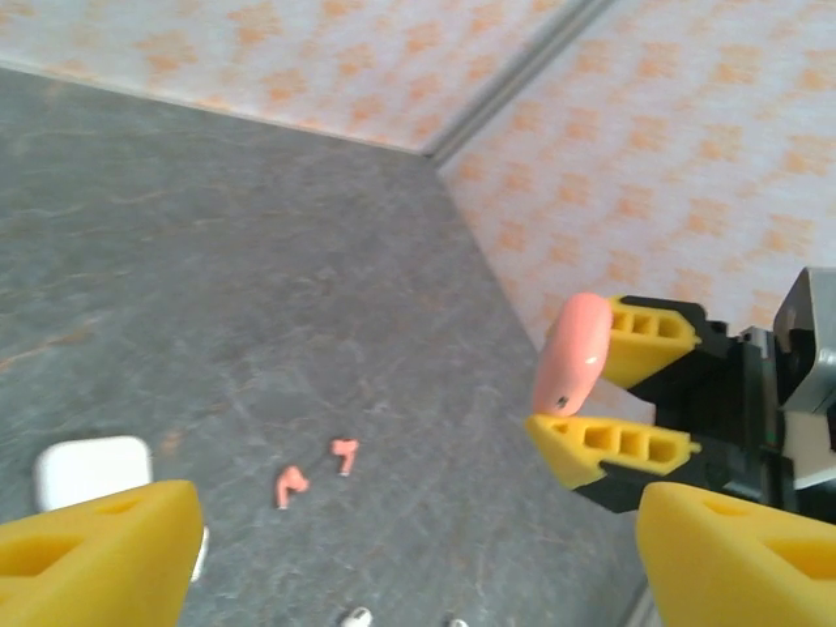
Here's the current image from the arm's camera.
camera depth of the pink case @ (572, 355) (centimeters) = 20.0
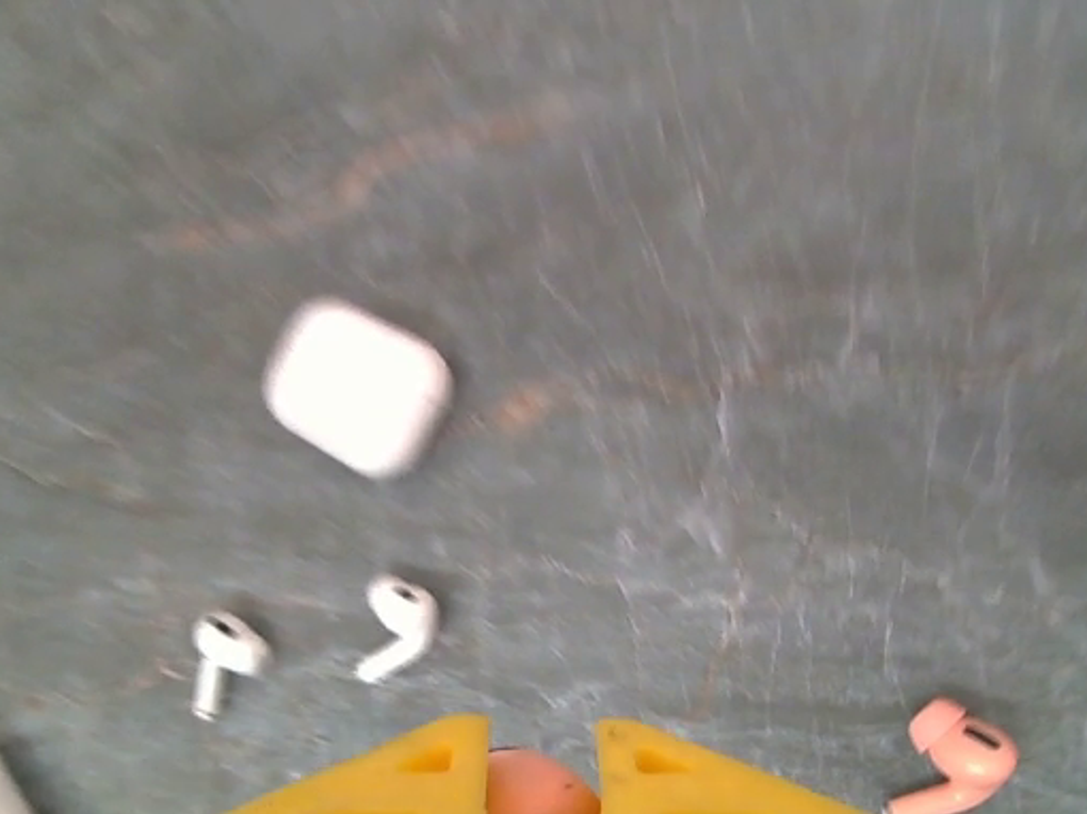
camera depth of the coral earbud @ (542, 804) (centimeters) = 8.5
